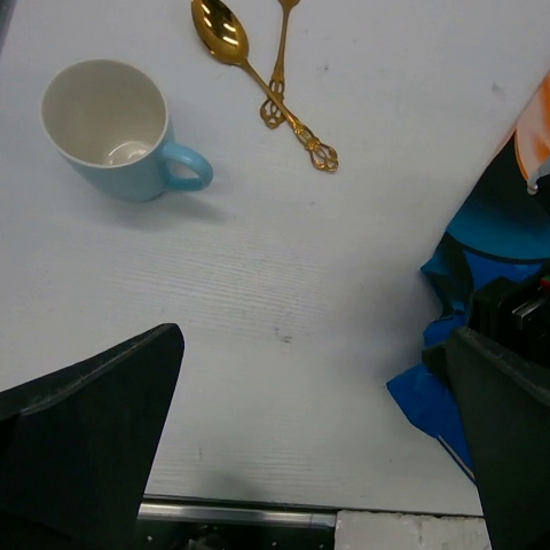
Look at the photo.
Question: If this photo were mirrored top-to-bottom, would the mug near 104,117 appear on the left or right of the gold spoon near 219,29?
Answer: left

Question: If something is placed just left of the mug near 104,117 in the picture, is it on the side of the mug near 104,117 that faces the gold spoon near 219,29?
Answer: no

